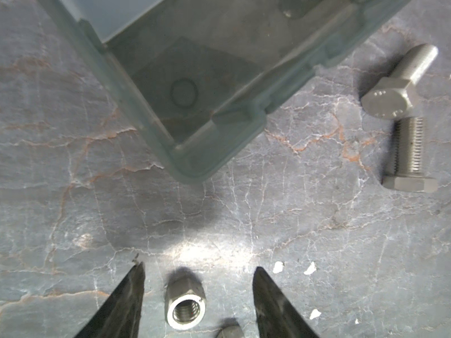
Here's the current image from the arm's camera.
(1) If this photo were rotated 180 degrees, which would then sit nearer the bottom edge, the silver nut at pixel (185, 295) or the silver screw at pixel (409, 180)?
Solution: The silver screw
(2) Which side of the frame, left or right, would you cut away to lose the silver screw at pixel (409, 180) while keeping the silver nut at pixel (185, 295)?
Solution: Right
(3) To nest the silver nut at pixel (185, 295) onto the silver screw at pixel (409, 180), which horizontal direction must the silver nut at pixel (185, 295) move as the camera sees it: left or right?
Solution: Right
